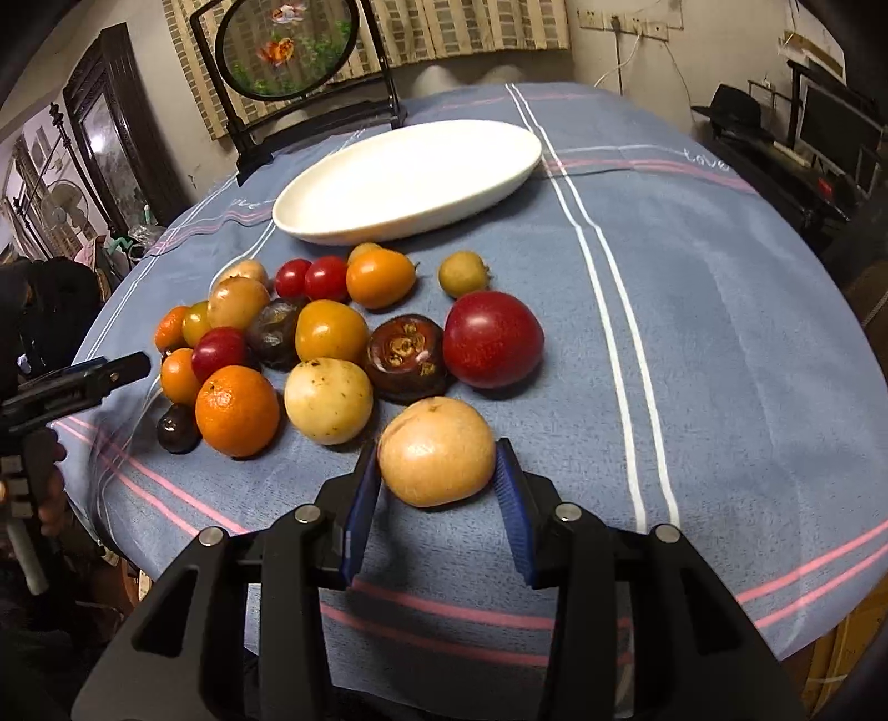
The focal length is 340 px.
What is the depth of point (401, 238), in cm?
23.1
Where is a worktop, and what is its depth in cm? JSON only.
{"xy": [694, 311], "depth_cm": 14.3}
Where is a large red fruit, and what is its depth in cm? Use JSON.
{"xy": [493, 339], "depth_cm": 12.7}
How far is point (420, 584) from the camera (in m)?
0.098
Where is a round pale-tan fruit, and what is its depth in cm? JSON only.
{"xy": [437, 450], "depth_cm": 10.2}
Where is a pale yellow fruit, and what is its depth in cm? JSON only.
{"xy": [328, 400], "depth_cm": 12.8}
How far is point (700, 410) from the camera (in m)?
0.115
